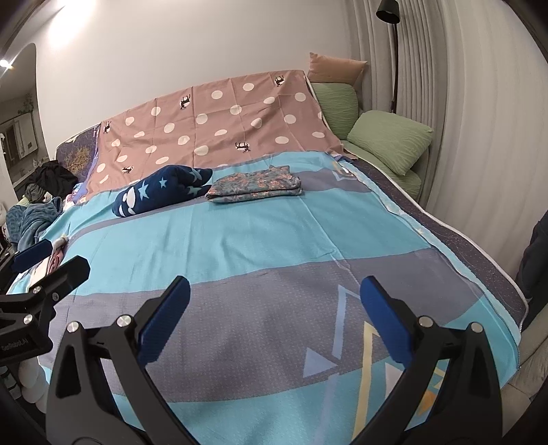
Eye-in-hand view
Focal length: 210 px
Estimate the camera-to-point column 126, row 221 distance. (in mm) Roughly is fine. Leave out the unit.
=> 438
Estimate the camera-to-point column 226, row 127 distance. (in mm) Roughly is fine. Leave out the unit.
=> 1038
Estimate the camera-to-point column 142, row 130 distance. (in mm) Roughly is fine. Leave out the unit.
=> 1015
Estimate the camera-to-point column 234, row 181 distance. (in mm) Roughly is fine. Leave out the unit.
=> 503
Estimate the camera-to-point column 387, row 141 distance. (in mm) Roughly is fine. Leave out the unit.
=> 876
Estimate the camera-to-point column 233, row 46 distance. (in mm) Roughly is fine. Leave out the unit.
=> 1023
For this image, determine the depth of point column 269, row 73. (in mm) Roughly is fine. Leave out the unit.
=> 1123
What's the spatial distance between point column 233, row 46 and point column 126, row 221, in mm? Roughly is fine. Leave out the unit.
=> 1277
